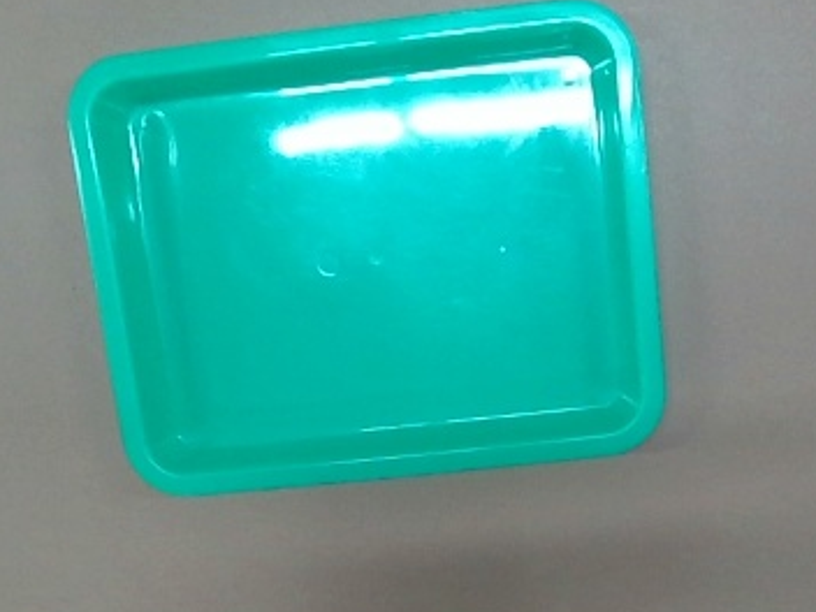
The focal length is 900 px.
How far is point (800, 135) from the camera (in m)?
0.539
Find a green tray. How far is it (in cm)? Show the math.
Position in the image: (374, 242)
Endpoints: (95, 281), (653, 221)
Size in pixels = √((653 - 95)² + (281 - 221)²) = 561 px
True size ≈ 33.5 cm
Distance from the camera = focal length × true size / size in pixels = 900 × 33.5 / 561 = 53.7 cm
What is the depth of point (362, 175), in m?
0.549
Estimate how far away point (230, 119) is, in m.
0.546
